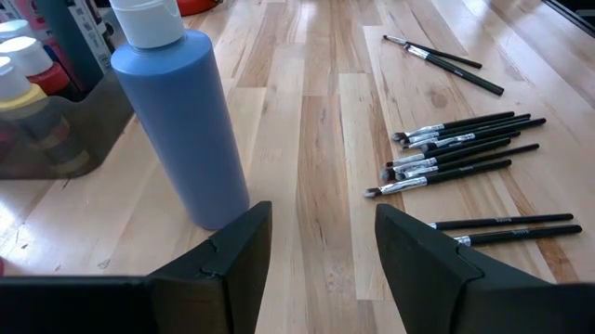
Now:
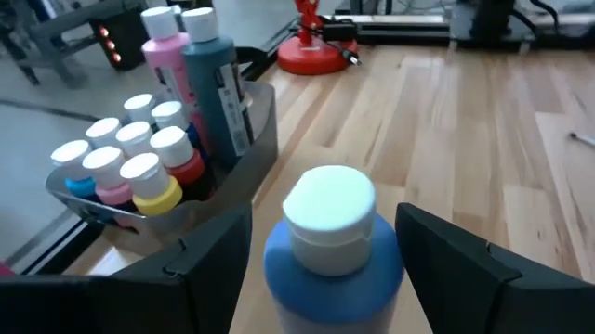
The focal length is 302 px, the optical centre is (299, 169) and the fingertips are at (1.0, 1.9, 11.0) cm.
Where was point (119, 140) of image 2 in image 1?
out of view
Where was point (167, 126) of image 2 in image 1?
[14, 38]
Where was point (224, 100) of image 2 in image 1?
[78, 20]
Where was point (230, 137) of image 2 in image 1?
[94, 59]
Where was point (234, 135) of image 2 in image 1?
[99, 58]
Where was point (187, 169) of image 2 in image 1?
[47, 77]
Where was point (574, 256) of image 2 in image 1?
[380, 106]
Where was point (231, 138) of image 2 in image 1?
[96, 60]
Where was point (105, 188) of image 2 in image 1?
out of view
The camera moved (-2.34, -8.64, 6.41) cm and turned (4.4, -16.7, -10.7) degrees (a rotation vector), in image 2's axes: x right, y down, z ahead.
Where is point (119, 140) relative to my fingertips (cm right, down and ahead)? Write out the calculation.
In image 1: out of view, so can't triangulate
Depth ≈ 23.7 cm
Right of the camera ≈ -14.3 cm
Down from the camera ≈ -2.3 cm
From the fingertips = (right, down, depth) - fingertips = (-14.3, -2.3, 23.7) - (1.0, 1.9, 11.0) = (-15.3, -4.2, 12.7) cm
Is that point where the fingertips would close? no
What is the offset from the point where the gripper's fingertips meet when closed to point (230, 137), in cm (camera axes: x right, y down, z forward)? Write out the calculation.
In image 1: (94, 59)
Lens distortion: small
Without the rotation = (94, 59) rotated by (-4.4, 16.7, 10.7) degrees = (224, 73)
Disparity in y = 73 - 137 = -64 px
Pixels from centre = 73 - 169 = -96 px
Depth = (focal length * move down - pixels from centre * move ahead) / disparity = (302 * (-8.64) - (-96) * 6.41) / (-64) = (-2609.28 - (-615.36)) / (-64) = -1993.92 / (-64) = 31.2 cm
Right of the camera = (x - centre x) * depth / focal length = (230 - 299) * 31.2 / 302 = -7.1 cm
Down from the camera = (y - centre y) * depth / focal length = (137 - 169) * 31.2 / 302 = -3.3 cm
From the fingertips = (right, down, depth) - fingertips = (-7.1, -3.3, 31.2) - (1.0, 1.9, 11.0) = (-8.1, -5.2, 20.2) cm
Is that point where the fingertips would close? no
